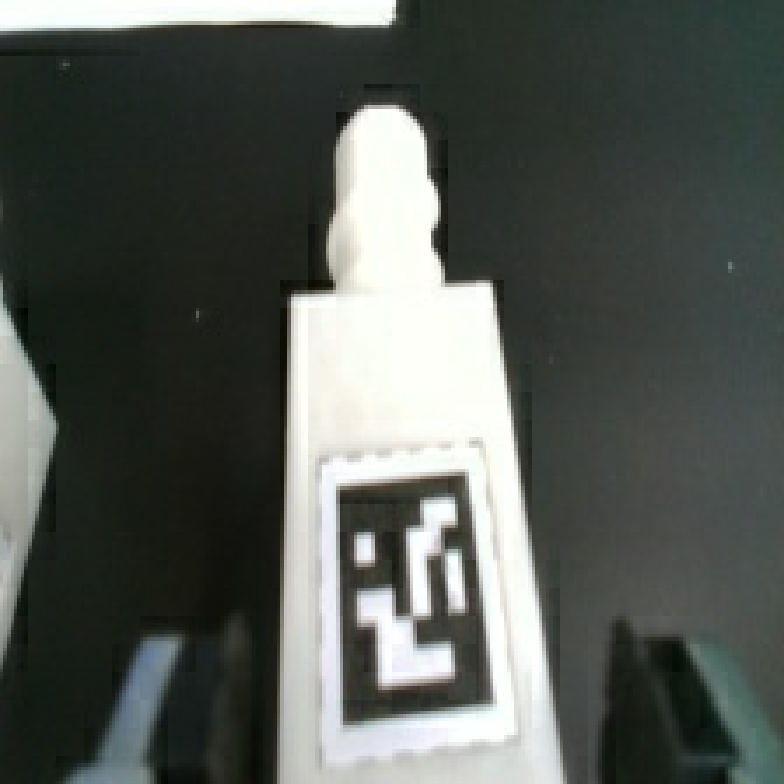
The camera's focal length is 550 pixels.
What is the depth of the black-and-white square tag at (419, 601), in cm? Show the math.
True size ≈ 2.5 cm
Edges: (322, 612), (499, 593)
Size in the image = √((499 − 322)² + (612 − 593)²) = 178 px
Distance from the camera = focal length × true size ÷ size in the image = 550 × 2.5 ÷ 178 = 7.7 cm
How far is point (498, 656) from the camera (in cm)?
7.4
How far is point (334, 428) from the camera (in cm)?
8.6
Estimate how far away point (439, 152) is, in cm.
16.0
